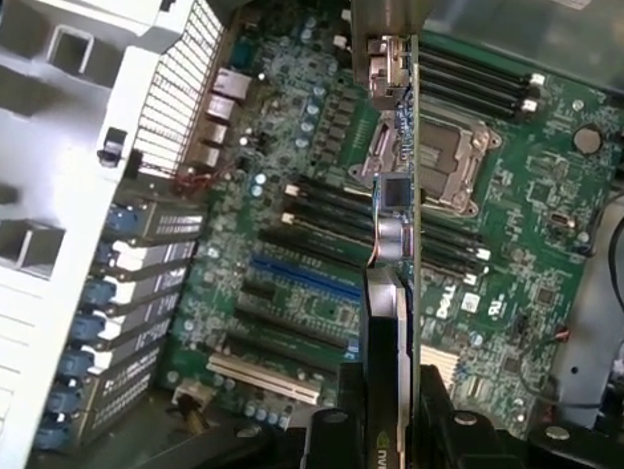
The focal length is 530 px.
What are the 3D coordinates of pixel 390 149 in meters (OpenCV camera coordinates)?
(0.059, -0.063, 0.384)

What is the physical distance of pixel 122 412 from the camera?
1.190ft

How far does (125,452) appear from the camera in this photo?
1.073 feet

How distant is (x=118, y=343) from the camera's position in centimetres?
31.8

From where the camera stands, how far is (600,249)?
39.1 cm

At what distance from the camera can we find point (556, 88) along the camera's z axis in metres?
0.382

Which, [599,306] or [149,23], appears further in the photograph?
[599,306]

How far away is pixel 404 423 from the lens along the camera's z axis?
13.6cm

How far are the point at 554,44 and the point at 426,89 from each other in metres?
0.093

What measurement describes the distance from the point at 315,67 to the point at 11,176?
257 mm

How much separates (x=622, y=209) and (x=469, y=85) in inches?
6.08

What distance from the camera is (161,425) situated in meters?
0.373

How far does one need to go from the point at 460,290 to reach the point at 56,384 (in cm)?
27.1

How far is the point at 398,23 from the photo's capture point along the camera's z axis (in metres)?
0.144

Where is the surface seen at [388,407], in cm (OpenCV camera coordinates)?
(2.0, 4.5, 13.7)

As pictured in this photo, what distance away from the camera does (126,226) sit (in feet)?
0.959

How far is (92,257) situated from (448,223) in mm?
247

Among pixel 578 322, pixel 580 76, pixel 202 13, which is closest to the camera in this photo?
pixel 202 13

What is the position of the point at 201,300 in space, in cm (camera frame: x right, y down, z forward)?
(-8.4, 5.0, 40.8)

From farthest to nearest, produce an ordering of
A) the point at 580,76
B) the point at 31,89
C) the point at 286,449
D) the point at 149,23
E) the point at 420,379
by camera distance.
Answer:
the point at 31,89
the point at 580,76
the point at 149,23
the point at 420,379
the point at 286,449

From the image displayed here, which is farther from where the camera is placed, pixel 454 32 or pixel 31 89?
pixel 31 89

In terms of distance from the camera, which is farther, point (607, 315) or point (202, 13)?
point (607, 315)

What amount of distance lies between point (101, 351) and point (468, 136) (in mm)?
283
